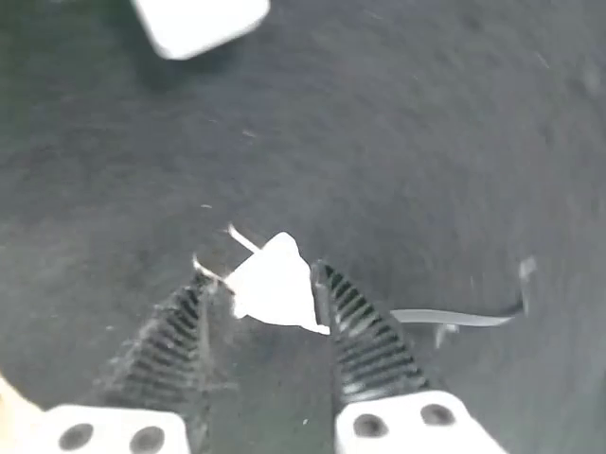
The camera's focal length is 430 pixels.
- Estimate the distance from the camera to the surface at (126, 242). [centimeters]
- 14.7 cm
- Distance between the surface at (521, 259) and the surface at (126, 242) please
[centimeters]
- 17.0 cm
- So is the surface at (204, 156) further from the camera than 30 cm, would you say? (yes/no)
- no
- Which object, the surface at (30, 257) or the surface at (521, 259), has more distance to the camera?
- the surface at (521, 259)
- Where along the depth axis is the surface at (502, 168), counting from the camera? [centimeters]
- 18.3 cm
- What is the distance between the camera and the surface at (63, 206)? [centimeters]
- 13.9 cm
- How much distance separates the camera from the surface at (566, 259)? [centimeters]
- 20.7 cm
